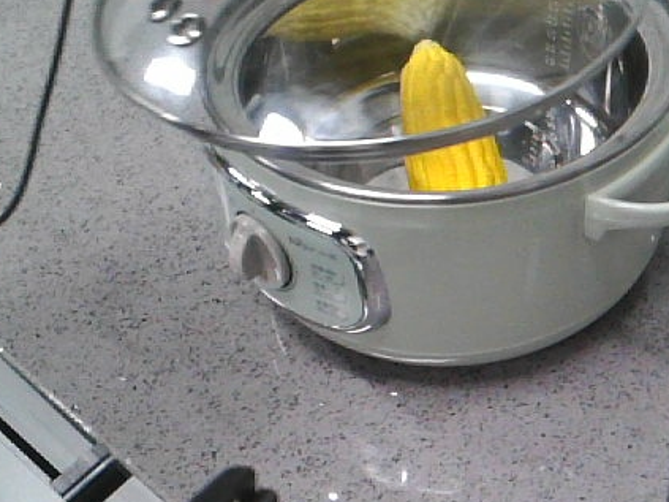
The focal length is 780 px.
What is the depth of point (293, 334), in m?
0.442
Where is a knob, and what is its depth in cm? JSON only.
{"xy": [258, 258], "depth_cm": 36.3}
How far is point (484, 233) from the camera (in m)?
0.322
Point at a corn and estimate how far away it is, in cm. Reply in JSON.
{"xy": [437, 92], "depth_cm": 42.8}
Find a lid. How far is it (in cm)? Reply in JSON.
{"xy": [269, 48], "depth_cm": 41.7}
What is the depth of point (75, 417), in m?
0.414
